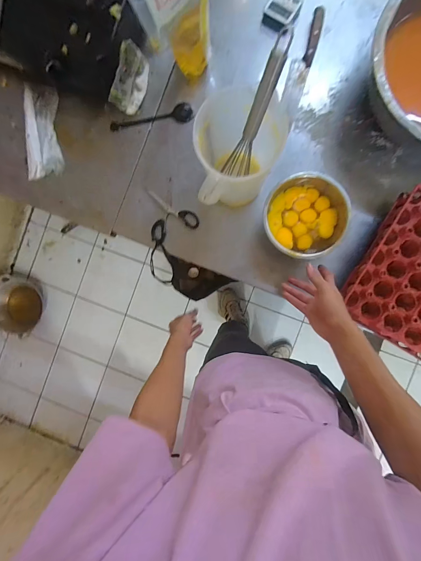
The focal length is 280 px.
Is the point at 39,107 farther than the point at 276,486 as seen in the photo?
Yes

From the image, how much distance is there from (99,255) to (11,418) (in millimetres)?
1231

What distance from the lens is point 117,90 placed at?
0.612 meters

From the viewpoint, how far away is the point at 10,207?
150.5cm

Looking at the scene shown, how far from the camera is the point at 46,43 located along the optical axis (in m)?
0.643

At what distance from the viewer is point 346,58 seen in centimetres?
62.6

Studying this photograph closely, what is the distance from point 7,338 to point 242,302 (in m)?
1.409

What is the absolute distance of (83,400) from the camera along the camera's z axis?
1.732 metres

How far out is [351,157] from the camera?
64.2cm

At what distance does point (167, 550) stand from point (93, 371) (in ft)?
5.609

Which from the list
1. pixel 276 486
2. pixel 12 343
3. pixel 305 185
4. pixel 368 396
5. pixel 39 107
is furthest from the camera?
pixel 12 343

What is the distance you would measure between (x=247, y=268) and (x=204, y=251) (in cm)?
11.4

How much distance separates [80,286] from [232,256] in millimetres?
1274

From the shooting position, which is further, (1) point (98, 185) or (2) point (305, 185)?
(1) point (98, 185)

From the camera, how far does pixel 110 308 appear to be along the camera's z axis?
1624 millimetres

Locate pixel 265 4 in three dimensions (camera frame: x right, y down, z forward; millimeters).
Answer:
(125, -623, 626)

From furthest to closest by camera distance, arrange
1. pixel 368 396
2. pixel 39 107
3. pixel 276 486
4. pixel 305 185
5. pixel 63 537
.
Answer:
pixel 39 107, pixel 305 185, pixel 368 396, pixel 276 486, pixel 63 537

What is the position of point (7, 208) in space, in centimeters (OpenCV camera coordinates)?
(-109.0, -38.7, 149.6)

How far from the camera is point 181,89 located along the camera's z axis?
0.669 metres

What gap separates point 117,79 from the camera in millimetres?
603

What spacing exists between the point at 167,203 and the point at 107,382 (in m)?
1.317

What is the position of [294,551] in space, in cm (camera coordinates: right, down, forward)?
(6.2, 20.0, 20.6)
